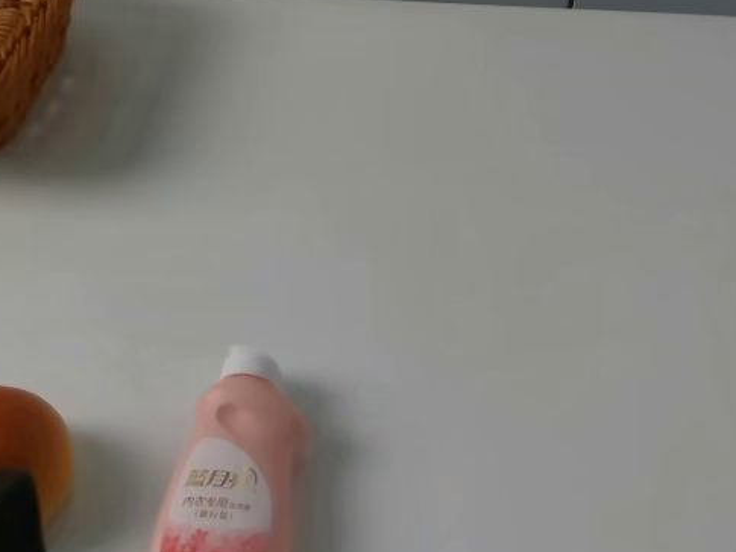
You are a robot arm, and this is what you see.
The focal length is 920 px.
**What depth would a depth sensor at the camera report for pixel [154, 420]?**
425 mm

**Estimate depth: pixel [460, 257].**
496 mm

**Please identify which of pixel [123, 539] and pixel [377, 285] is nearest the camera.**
Pixel [123, 539]

